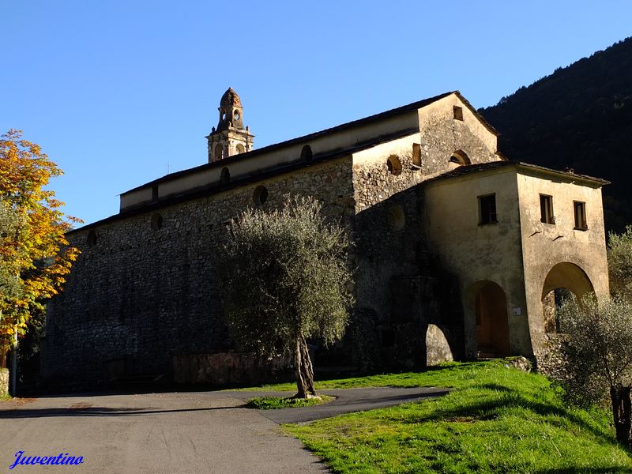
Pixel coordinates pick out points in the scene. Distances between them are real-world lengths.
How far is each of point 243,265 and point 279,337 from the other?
80.7 inches

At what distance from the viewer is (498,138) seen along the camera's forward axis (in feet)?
190

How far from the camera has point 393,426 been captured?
39.0 feet

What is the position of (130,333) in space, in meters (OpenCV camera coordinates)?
(-8.79, 4.59, 32.78)

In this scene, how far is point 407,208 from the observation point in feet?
86.7

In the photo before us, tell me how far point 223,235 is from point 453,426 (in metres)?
18.6

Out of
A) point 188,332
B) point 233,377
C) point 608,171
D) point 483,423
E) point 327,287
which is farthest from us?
point 608,171

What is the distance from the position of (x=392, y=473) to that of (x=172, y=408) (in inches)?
365

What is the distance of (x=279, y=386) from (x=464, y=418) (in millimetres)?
9259

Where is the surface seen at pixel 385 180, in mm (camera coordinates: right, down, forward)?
(2576, -2105, 25750)

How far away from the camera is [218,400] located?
60.4 feet

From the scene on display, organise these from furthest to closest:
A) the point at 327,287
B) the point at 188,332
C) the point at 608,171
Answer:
the point at 608,171, the point at 188,332, the point at 327,287

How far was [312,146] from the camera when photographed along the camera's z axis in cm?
2991

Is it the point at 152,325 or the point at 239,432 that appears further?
the point at 152,325

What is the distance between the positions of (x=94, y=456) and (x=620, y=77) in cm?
6480

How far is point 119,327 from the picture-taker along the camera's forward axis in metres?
33.5

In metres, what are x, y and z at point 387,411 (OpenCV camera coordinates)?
(1.38, 3.36, 13.32)

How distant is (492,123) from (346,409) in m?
55.1

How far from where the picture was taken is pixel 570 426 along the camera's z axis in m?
13.8

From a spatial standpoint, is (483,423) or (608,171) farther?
(608,171)

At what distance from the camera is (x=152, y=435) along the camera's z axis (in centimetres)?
1223

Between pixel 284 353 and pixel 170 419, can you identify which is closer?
pixel 170 419

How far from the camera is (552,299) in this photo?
29500 mm
